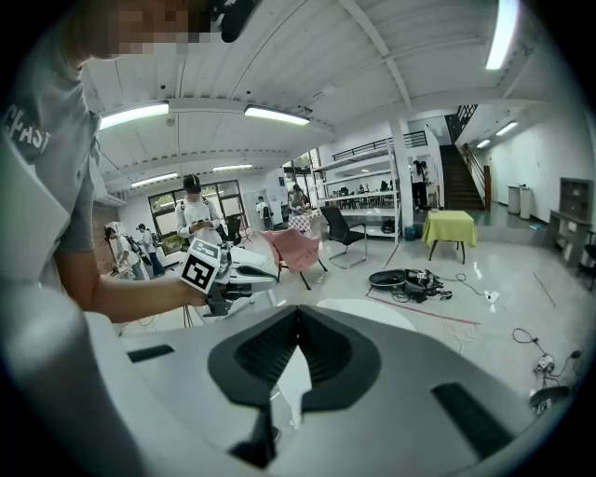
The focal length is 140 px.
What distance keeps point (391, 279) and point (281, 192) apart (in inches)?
206.48

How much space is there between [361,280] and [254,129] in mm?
3465

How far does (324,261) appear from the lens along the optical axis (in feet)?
7.950

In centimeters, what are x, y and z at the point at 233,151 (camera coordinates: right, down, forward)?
(-178.1, -231.0, 331.3)

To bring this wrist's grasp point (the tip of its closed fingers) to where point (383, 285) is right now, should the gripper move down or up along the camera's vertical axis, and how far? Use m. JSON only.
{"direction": "down", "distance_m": 0.484}

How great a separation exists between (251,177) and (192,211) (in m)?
4.438

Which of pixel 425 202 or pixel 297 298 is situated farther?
pixel 425 202

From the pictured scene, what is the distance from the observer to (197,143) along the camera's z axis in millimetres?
2345

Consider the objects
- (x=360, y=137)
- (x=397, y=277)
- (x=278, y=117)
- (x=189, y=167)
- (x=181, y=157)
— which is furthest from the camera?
(x=360, y=137)

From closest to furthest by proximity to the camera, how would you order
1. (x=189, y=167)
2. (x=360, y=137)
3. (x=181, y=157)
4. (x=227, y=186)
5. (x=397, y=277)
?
(x=397, y=277) < (x=181, y=157) < (x=189, y=167) < (x=227, y=186) < (x=360, y=137)

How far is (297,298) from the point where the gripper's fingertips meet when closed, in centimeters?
168.9

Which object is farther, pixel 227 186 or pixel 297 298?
pixel 227 186

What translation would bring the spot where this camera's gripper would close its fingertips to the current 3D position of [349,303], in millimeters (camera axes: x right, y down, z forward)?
(230, 240, 454)

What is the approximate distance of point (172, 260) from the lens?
12.128 feet

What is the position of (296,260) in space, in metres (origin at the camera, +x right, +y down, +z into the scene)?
(-0.024, 0.296, 1.684)

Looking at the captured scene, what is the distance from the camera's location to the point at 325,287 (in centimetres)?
173.5

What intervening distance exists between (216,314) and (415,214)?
4301 mm

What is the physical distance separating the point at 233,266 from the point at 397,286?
161.0cm

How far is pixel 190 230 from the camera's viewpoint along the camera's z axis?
116.0cm

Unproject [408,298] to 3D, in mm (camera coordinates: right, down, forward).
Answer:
(1129, 646, 1164)

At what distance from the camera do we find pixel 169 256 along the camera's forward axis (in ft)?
12.704

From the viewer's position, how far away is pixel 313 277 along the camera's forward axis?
2.022 m

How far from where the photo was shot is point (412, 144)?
17.007 feet

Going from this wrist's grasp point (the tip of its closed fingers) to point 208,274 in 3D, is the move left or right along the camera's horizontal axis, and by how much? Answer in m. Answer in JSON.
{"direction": "left", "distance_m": 0.150}

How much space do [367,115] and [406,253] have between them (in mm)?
2986

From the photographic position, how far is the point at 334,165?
121.18 inches
